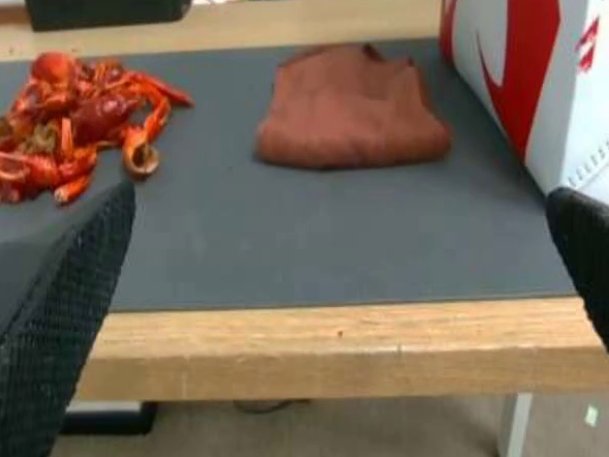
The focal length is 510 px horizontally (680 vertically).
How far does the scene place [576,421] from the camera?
47.43 inches

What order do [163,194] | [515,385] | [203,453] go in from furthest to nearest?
[203,453] → [163,194] → [515,385]

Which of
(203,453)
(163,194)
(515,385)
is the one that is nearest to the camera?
(515,385)

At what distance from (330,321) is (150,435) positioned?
3.599ft

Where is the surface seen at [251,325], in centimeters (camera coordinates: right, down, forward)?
(-3.1, 4.2, 29.8)

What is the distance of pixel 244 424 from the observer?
4.159 feet

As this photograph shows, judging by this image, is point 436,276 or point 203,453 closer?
point 436,276

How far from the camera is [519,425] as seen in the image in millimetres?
1130

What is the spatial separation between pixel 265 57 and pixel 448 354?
460mm

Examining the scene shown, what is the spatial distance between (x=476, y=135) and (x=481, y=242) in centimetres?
13.5

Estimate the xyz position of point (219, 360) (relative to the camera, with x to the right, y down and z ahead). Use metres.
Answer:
(-0.047, 0.055, 0.286)

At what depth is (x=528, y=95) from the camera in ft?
1.234

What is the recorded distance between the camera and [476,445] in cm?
118.4

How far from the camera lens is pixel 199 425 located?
1.278 metres

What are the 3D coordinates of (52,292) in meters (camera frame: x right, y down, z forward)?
(-0.044, 0.008, 0.088)

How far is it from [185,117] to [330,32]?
31.1 centimetres

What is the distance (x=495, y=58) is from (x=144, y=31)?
592mm

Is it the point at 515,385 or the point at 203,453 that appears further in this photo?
the point at 203,453

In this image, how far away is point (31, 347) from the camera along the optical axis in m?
0.083

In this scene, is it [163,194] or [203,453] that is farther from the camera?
[203,453]

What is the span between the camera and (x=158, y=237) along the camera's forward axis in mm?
358

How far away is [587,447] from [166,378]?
1.162 meters

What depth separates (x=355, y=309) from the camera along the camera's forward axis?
30.6 cm
